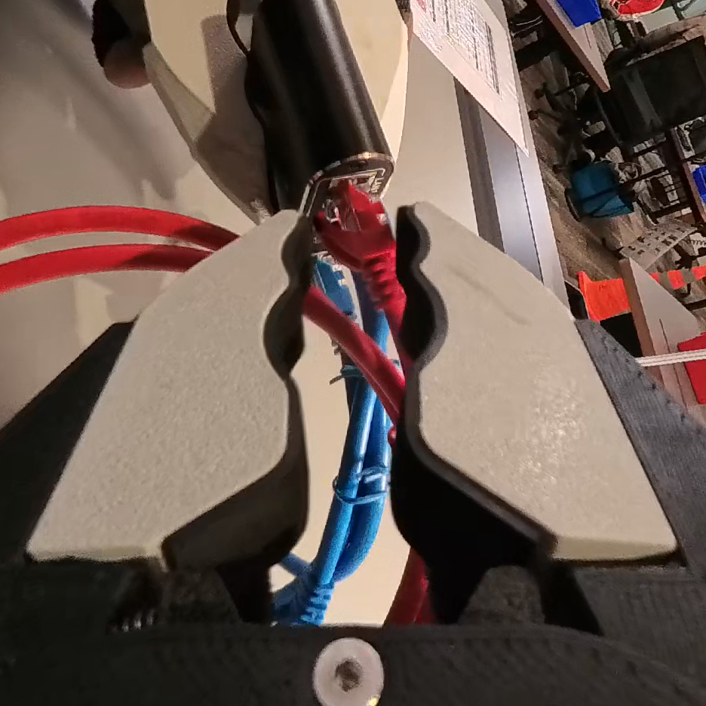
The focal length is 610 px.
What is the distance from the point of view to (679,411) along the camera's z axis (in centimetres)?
8.1

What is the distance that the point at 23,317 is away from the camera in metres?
0.215

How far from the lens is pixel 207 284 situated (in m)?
0.102

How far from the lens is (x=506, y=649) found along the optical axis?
5.6 cm

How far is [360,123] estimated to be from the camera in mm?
132

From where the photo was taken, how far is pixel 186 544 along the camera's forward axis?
0.069 metres

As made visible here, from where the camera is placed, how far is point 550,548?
67 millimetres
